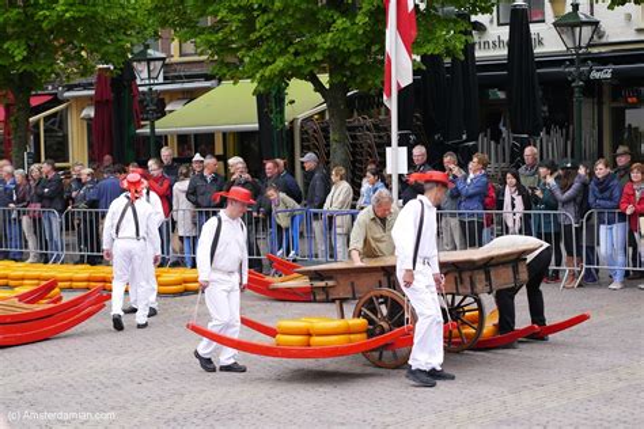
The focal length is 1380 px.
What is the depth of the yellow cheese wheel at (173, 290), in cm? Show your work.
Opposite edges: (158, 290), (184, 289)
Physical span ≈ 36.6 cm
Apparent span = √((184 - 158)² + (290 - 289)²) = 26 px
Depth = focal length × physical span / apparent span = 1380 × 36.6 / 26 = 1942.6 cm
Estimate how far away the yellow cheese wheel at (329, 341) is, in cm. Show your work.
Opposite edges: (309, 341), (349, 339)
Physical span ≈ 35.9 cm
Apparent span = √((349 - 309)² + (341 - 339)²) = 40 px
Depth = focal length × physical span / apparent span = 1380 × 35.9 / 40 = 1238.5 cm
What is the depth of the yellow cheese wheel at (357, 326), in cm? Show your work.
Opposite edges: (348, 325), (368, 325)
Physical span ≈ 18.0 cm
Apparent span = 368 - 348 = 20 px
Depth = focal length × physical span / apparent span = 1380 × 18.0 / 20 = 1242.0 cm
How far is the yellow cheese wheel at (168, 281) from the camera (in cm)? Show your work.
Opposite edges: (157, 281), (182, 278)
Physical span ≈ 34.9 cm
Apparent span = √((182 - 157)² + (281 - 278)²) = 25 px
Depth = focal length × physical span / apparent span = 1380 × 34.9 / 25 = 1926.5 cm
